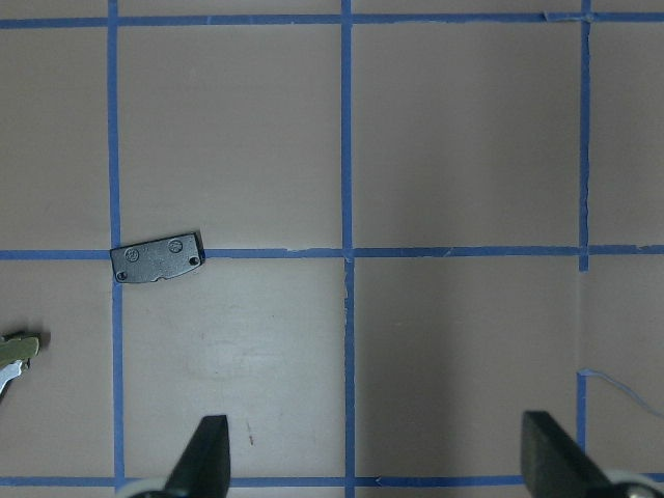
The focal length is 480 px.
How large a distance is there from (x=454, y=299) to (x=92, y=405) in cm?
39.3

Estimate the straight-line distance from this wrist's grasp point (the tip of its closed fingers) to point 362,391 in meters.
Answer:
0.352

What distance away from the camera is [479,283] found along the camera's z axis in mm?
497

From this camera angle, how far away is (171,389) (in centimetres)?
50.1

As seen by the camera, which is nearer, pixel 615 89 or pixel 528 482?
pixel 528 482

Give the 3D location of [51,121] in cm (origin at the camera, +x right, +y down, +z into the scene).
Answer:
(-29.2, -13.3, 49.4)

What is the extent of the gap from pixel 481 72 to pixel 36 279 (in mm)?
506

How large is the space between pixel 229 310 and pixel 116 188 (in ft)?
0.563

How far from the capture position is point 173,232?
1.630ft

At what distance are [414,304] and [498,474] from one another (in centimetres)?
19.9

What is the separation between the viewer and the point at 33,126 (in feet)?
1.622

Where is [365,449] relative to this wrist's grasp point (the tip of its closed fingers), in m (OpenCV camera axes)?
(0.020, 0.150, 0.341)

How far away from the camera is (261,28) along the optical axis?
0.491 meters

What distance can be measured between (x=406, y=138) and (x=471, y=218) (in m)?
0.106

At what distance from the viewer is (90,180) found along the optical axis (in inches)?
19.51

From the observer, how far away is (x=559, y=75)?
0.491 m

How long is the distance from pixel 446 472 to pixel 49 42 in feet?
1.988

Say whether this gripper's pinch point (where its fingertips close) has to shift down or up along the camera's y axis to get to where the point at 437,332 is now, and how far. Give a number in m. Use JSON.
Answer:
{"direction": "down", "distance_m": 0.027}

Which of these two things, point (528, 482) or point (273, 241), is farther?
point (273, 241)

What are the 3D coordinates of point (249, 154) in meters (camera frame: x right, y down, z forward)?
(-0.088, -0.100, 0.495)

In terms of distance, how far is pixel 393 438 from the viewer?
1.644ft

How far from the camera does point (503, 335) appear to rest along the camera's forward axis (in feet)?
1.633

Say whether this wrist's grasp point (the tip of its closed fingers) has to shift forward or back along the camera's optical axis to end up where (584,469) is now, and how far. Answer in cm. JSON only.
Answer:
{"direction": "back", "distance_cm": 4.9}

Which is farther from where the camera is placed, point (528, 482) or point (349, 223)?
point (349, 223)

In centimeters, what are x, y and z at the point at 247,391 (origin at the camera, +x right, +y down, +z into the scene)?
(-9.1, 14.6, 50.1)
